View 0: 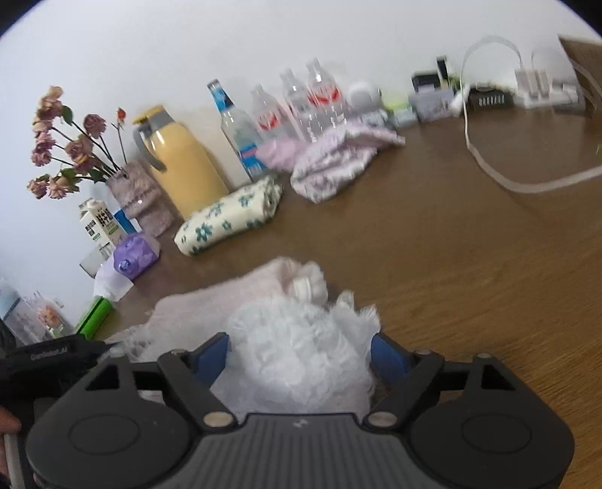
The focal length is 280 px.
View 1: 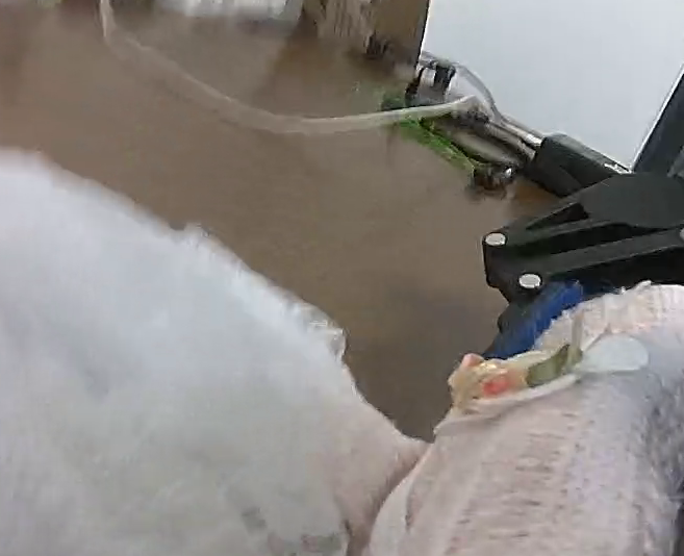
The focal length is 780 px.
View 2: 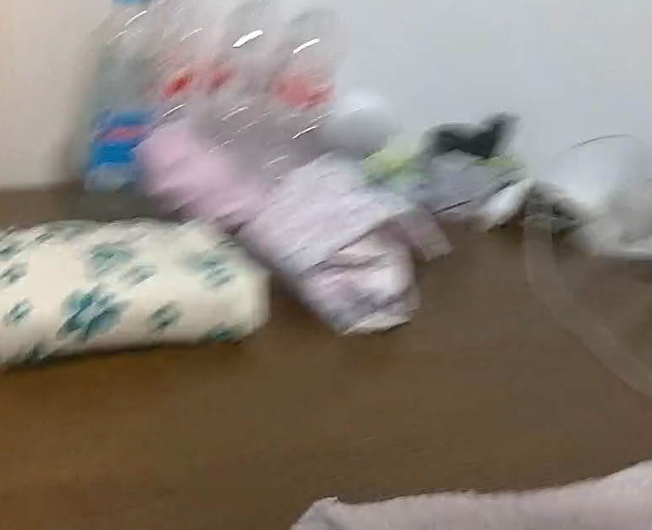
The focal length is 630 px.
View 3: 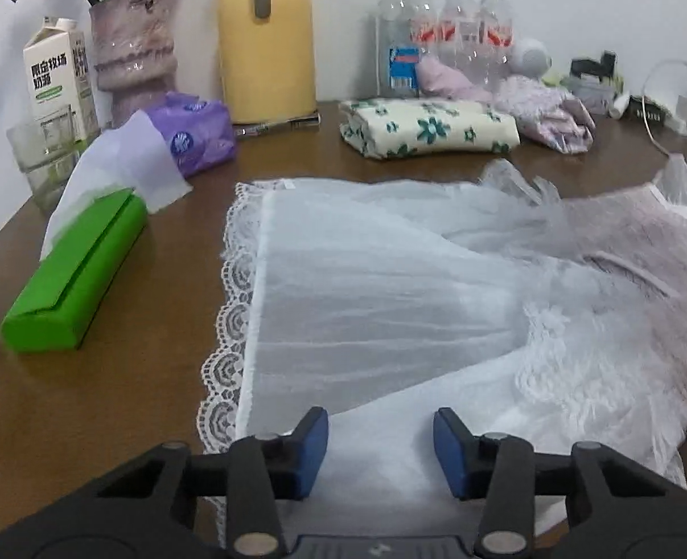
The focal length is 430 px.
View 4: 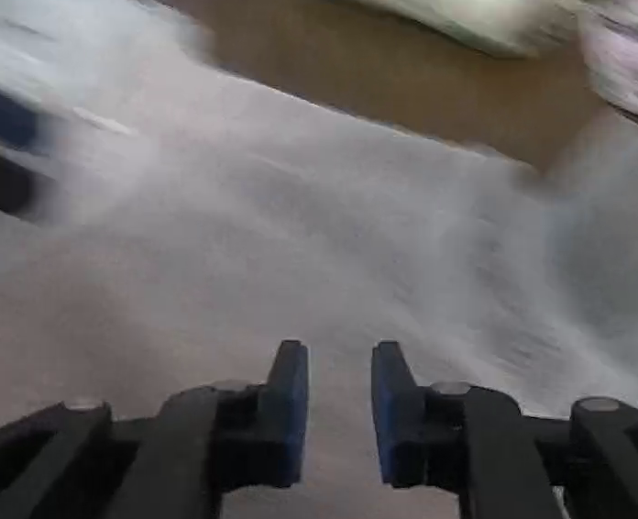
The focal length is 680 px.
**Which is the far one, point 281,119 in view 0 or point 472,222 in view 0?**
point 281,119 in view 0

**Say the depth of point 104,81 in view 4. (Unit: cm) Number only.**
30.7

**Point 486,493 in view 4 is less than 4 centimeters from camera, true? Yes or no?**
No

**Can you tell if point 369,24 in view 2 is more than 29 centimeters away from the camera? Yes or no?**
Yes

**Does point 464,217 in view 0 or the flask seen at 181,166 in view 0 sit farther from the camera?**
flask seen at 181,166 in view 0

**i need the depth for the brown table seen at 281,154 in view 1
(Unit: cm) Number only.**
48.7

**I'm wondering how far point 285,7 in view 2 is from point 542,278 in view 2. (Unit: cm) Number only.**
41.0

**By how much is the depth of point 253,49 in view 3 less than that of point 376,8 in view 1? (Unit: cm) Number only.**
66.6

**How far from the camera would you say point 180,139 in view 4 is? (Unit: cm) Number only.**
28.2

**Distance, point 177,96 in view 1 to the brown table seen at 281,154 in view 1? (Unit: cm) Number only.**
10.4

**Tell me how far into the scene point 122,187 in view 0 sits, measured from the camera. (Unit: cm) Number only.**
65.8

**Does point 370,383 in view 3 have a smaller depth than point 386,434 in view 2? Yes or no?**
Yes

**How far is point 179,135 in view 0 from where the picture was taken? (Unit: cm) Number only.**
57.8

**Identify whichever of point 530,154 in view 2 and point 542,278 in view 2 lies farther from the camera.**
point 530,154 in view 2

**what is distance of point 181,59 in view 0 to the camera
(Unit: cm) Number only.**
52.8

